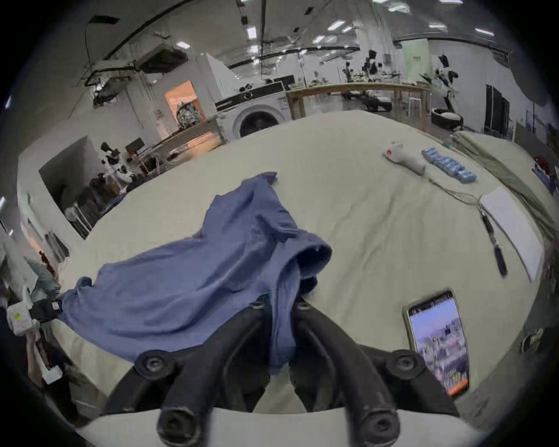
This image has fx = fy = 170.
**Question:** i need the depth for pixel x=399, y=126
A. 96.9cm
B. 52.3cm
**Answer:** B

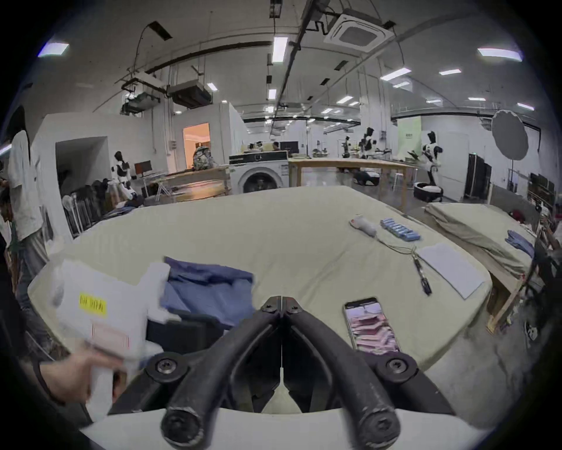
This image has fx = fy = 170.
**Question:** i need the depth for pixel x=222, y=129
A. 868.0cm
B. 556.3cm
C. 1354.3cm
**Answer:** B

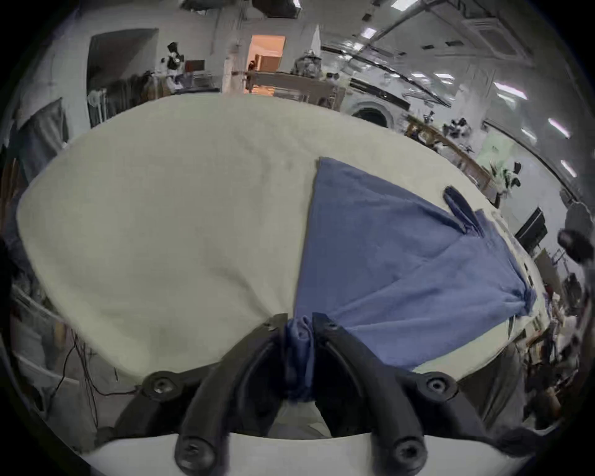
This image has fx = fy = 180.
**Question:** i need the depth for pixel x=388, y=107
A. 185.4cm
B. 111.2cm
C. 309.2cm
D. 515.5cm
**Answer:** B

